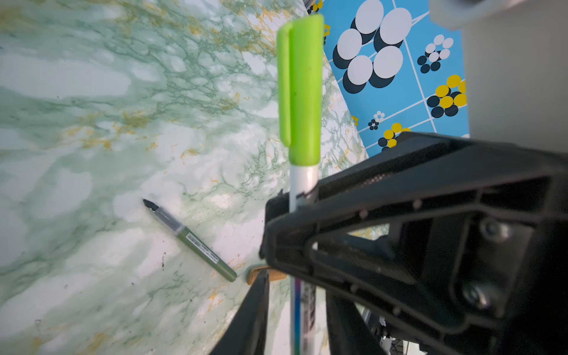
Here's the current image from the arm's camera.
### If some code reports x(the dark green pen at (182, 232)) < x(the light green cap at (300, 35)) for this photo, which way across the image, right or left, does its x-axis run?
right

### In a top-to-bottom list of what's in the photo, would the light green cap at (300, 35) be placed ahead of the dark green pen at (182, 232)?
yes

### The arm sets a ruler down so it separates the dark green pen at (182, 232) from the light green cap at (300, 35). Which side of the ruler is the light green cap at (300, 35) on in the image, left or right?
right

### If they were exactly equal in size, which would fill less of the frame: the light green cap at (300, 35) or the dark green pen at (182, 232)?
the dark green pen

